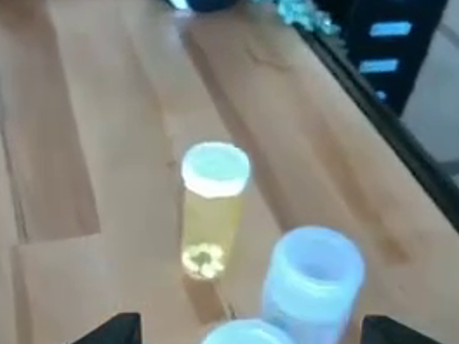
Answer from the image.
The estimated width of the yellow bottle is 2.3 cm.
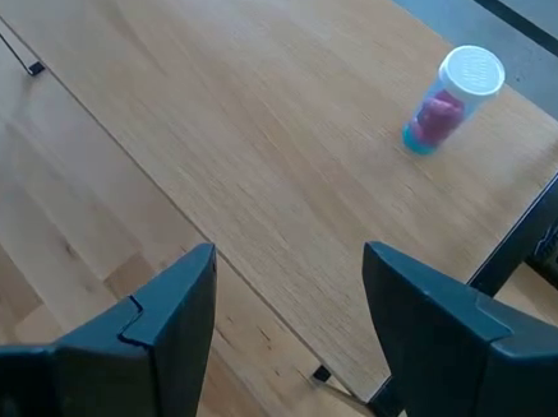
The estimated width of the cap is 2.7 cm.
